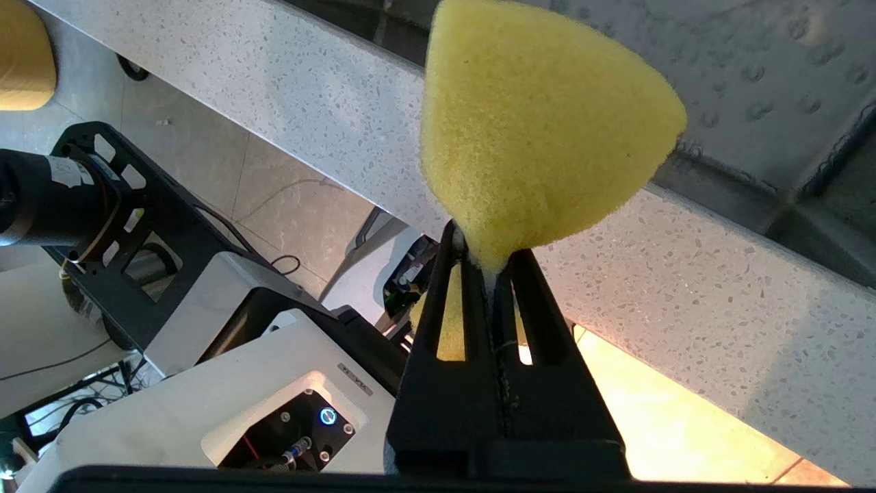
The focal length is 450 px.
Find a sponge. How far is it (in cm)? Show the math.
Position in the image: (540, 129)
Endpoints: (423, 171), (624, 47)
Span in pixels = sqrt((624 - 423)**2 + (171 - 47)**2) = 236 px
Physical span ~ 4.9 cm
Depth = focal length * physical span / span in pixels = 450 * 4.9 / 236 = 9.3 cm
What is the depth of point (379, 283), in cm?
113.6
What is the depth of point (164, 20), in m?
0.367
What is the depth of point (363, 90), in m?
0.310
